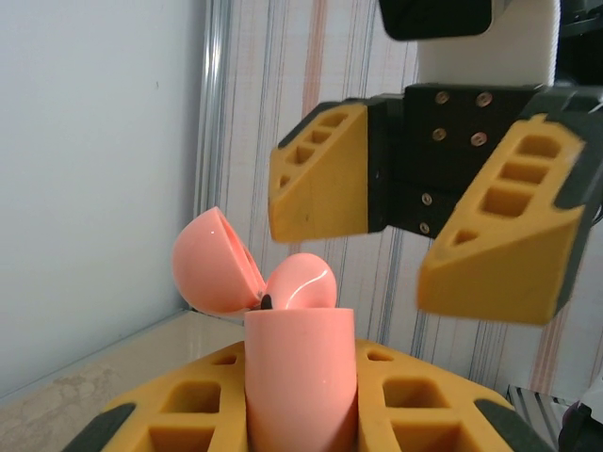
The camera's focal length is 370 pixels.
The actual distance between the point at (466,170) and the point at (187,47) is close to 883 millimetres.
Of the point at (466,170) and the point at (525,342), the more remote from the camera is the point at (525,342).
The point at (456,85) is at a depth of 145 millimetres.
